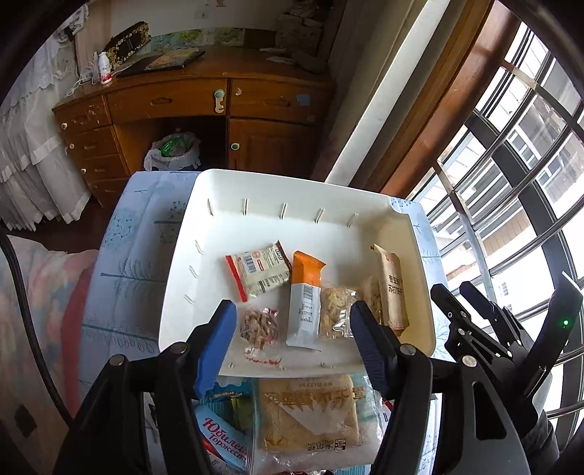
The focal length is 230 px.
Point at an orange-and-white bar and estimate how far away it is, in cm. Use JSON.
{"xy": [306, 300], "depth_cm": 27.7}
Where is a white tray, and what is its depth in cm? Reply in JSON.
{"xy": [277, 190], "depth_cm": 31.2}
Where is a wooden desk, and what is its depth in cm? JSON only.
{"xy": [190, 99], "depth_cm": 57.7}
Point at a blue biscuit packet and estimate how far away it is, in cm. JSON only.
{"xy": [223, 435], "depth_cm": 17.0}
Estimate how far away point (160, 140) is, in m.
1.002
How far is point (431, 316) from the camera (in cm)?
23.7
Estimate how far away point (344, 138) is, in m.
0.543
